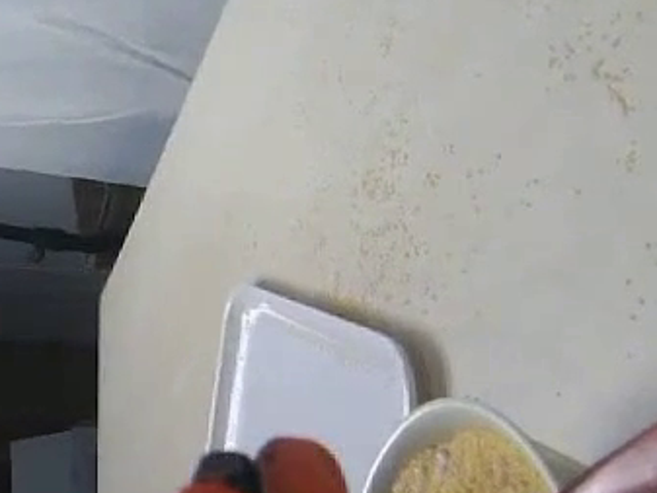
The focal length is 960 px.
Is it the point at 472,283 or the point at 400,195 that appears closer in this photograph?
the point at 472,283

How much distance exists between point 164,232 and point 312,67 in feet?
1.101

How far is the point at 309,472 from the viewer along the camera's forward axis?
0.109m

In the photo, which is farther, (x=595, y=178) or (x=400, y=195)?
(x=400, y=195)

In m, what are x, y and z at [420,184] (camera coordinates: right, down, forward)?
(0.040, -0.027, 0.424)

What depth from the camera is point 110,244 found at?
1192 mm

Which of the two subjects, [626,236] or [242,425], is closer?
[626,236]

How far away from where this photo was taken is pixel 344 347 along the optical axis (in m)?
0.469

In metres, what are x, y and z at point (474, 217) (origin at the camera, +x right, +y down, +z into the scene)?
(0.057, -0.011, 0.380)

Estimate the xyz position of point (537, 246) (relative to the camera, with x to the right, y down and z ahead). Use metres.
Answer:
(0.072, 0.000, 0.342)

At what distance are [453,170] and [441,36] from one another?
0.064m

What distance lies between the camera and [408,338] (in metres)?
0.418

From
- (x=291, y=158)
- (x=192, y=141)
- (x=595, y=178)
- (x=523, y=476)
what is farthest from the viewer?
(x=192, y=141)

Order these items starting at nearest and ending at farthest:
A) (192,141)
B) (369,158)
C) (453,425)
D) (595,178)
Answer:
(453,425)
(595,178)
(369,158)
(192,141)

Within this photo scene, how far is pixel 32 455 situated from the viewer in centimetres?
170.3

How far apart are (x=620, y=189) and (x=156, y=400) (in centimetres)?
57.6

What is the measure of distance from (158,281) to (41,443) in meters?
1.014

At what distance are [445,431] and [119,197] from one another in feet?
2.986

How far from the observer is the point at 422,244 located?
416 millimetres

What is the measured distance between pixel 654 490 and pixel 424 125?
9.99 inches

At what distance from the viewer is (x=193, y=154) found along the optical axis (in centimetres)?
78.3

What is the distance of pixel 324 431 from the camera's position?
1.591ft

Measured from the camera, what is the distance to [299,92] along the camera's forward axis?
57.6 cm
